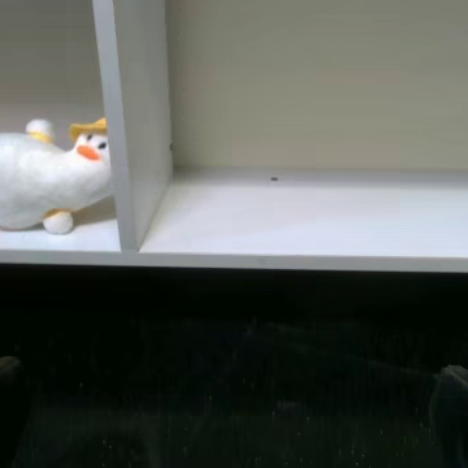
(1) With the camera's leftward direction counted as positive, is the sideways correction the gripper needs to line up with the white plush duck positive or negative?
Solution: positive
(2) If a perception system reported the white plush duck's side relative to the gripper in the camera view with left and right swapped by a bug, which side would it report, left or right?
Solution: right
